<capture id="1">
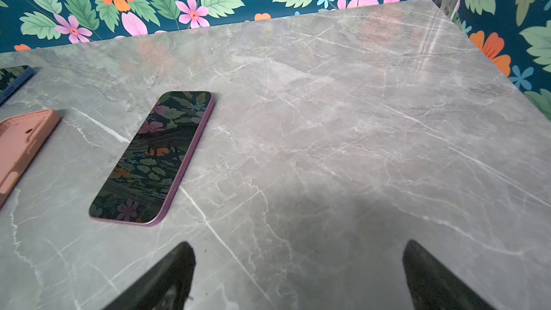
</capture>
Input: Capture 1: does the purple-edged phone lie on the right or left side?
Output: left
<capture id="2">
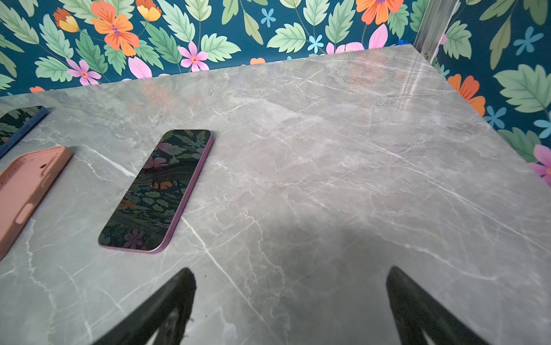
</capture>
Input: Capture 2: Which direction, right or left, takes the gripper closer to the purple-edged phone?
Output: left
